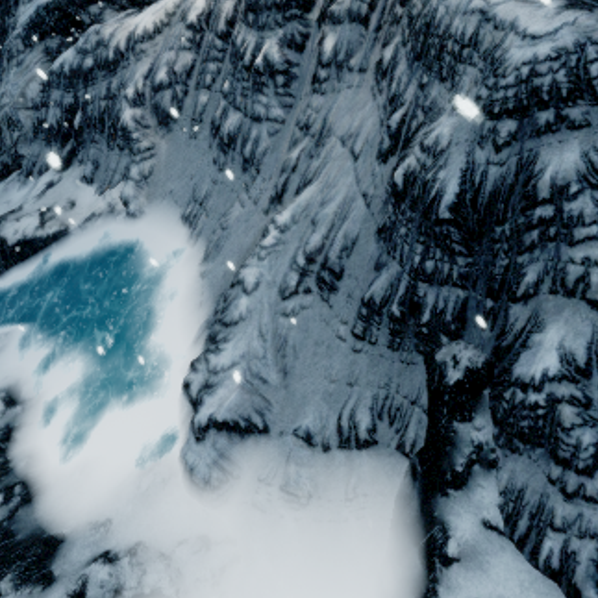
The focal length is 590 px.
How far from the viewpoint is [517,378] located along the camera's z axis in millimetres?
3060

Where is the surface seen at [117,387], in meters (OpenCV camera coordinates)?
(-1.84, 0.90, 6.64)

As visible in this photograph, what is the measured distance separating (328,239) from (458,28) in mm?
1832

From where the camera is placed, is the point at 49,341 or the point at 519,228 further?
the point at 49,341

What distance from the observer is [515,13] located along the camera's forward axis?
3239mm

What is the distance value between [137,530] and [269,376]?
157 cm

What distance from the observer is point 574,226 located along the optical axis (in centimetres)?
290

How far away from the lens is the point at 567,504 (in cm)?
288

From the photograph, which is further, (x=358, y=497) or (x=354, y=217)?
(x=354, y=217)

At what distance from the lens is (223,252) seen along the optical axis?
613cm

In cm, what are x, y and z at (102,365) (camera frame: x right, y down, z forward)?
(-209, 70, 697)

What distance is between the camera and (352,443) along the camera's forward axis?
160 inches

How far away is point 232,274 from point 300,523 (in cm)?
249

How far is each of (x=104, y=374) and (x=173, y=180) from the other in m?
2.53

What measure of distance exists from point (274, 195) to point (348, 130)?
105 centimetres

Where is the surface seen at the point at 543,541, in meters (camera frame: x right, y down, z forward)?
(1.24, 1.21, 2.93)

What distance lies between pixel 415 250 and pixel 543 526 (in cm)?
173

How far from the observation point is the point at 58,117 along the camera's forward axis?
404 inches

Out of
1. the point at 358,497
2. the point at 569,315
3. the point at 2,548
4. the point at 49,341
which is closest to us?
the point at 569,315

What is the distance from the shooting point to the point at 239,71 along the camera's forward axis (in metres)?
6.52

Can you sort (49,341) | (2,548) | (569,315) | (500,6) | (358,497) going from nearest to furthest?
(569,315), (500,6), (358,497), (2,548), (49,341)

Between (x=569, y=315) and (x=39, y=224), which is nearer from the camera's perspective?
(x=569, y=315)

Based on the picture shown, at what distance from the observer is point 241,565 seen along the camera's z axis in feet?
14.2
